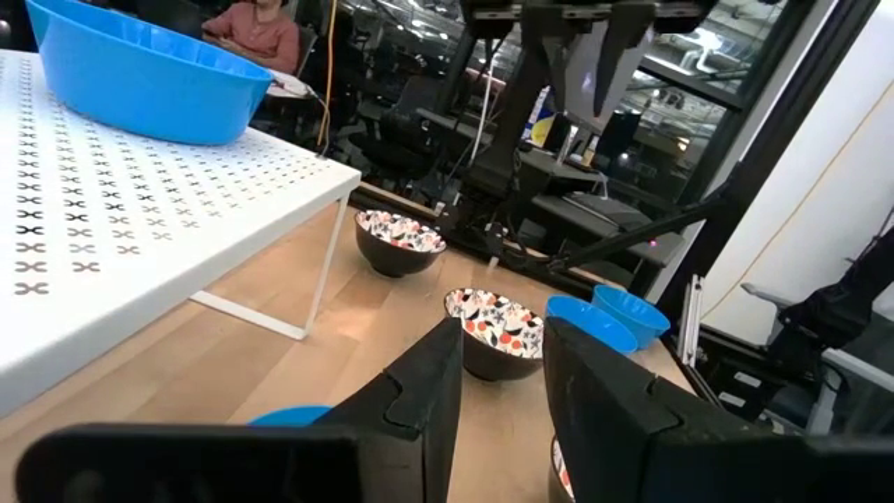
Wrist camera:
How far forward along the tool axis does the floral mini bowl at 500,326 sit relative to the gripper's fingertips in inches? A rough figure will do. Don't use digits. Fourteen inches.
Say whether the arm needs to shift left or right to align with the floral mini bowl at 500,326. Right.
